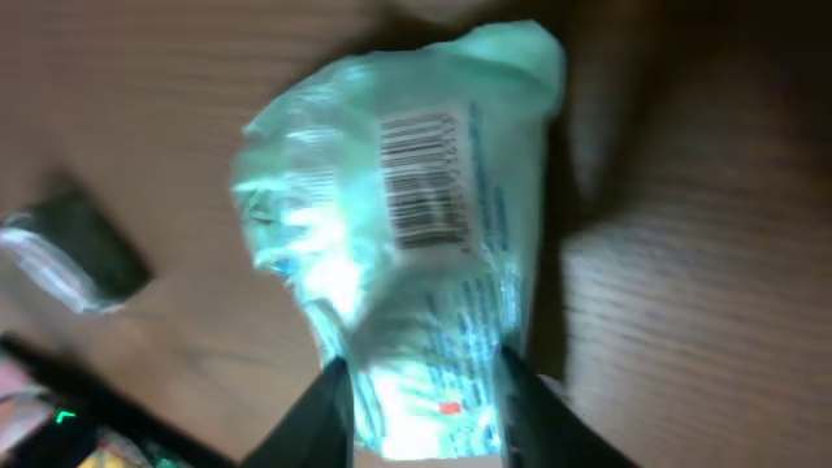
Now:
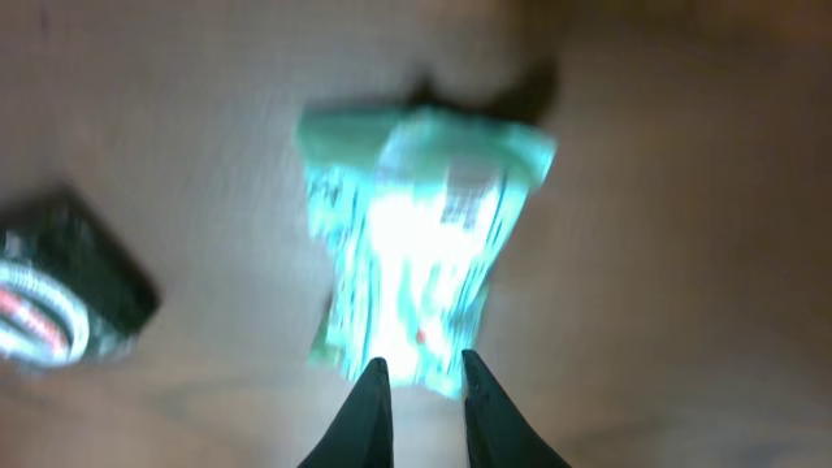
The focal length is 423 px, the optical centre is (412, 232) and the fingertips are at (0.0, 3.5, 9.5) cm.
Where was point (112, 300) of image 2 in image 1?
[101, 268]
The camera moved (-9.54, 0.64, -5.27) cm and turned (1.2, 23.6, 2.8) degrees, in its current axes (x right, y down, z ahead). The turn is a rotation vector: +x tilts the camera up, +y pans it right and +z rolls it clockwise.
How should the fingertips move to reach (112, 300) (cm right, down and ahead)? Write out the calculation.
Match in image 1: (101, 268)
Lens distortion: small
With the camera's turn undone = (101, 268) rotated by (-1.2, -23.6, -2.8) degrees = (-316, 332)
Disparity in x = -316 - 112 = -428 px
Pixels from centre = -316 - 412 = -728 px
Depth = (focal length × move right - pixels from centre × move ahead) / disparity = (423 × (-9.54) - (-728) × (-5.27)) / (-428) = (-4035.42 - 3836.56) / (-428) = -7871.98 / (-428) = 18.4 cm
Right of the camera ≈ -13.2 cm
Down from the camera ≈ 3.0 cm
Offset = (right, down, depth) - fingertips = (-13.2, 3.0, 18.4) - (0.0, 3.5, 9.5) = (-13.2, -0.5, 8.9) cm
If I closed now, would that point be between the fingertips? no
